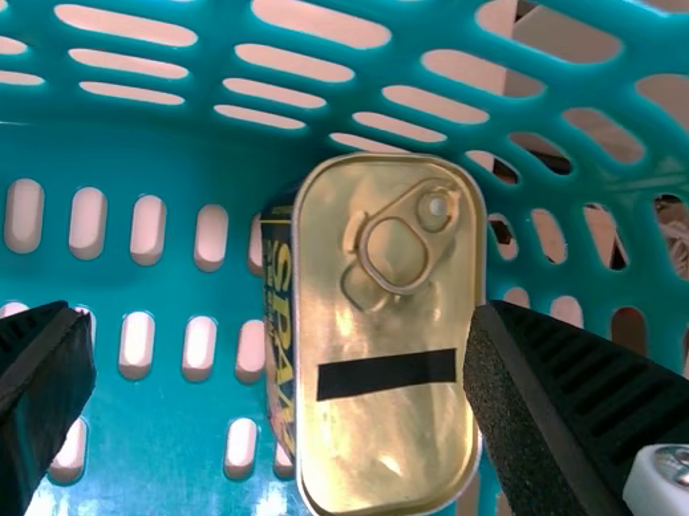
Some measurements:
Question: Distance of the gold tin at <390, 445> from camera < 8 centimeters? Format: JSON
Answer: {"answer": false}

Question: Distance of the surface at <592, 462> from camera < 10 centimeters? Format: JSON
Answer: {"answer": true}

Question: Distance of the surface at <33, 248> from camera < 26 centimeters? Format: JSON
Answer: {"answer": true}

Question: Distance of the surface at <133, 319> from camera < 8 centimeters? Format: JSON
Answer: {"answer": false}

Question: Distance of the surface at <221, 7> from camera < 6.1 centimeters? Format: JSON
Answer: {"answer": false}

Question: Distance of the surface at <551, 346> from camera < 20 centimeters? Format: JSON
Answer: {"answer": true}

